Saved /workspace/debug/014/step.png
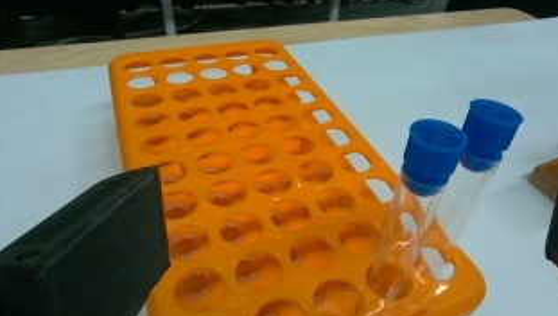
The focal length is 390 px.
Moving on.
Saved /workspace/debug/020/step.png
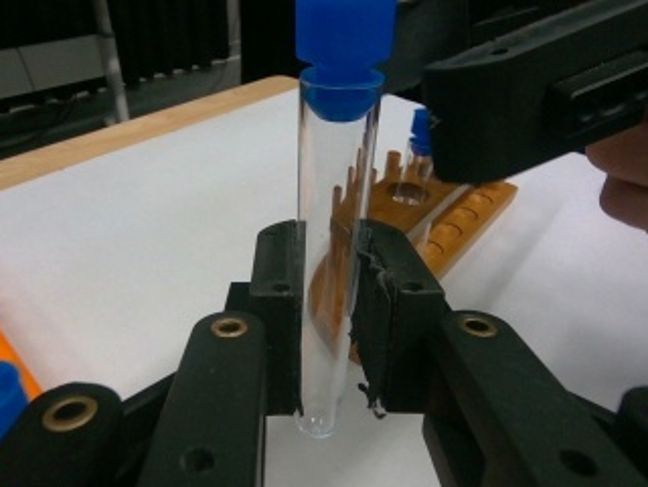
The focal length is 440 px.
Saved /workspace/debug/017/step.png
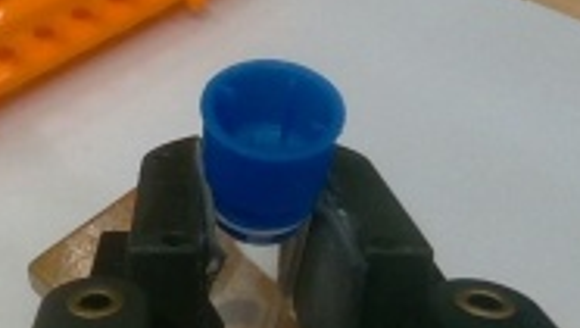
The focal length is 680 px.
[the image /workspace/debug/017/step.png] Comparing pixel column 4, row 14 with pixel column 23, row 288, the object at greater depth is pixel column 4, row 14.
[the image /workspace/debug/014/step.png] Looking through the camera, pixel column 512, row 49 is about 45.0 centimeters away.
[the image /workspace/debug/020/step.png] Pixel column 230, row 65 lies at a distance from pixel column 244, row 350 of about 278.5 centimeters.
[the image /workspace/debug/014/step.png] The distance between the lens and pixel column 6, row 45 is 153.9 centimeters.
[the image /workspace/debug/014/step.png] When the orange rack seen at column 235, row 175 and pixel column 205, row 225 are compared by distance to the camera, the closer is pixel column 205, row 225.
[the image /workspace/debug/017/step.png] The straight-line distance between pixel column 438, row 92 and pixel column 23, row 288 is 20.4 centimeters.
